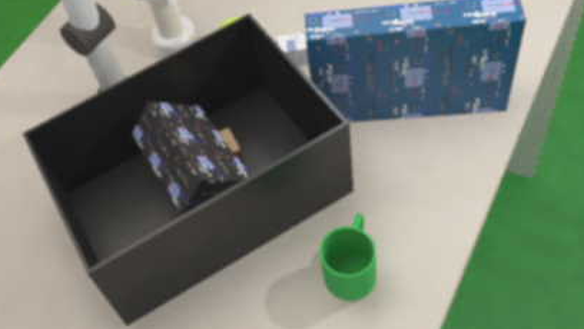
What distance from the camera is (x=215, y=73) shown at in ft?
3.63

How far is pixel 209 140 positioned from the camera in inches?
40.19

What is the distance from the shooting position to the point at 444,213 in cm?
103.5

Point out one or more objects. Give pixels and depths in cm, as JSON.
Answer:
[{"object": "mug", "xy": [348, 259], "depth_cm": 100.5}, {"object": "box", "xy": [417, 57], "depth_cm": 101.3}]

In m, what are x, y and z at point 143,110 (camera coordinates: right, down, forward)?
(-0.220, -0.079, 1.031)

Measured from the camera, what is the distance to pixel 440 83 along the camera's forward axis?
106.1 cm

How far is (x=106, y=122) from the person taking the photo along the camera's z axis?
1047 millimetres

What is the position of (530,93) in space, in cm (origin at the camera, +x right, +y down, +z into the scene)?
(36.4, -11.1, 113.5)

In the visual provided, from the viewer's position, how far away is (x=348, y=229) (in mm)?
953

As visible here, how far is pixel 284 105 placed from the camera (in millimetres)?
1139

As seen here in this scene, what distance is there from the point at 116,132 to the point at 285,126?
0.27m

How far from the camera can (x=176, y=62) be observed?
104.0 cm
